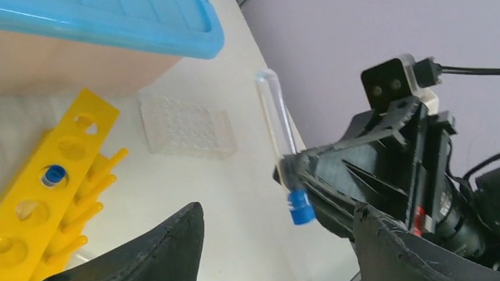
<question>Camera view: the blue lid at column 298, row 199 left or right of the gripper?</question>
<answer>right</answer>
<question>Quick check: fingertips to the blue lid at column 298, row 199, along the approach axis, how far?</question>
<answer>2.8 cm</answer>
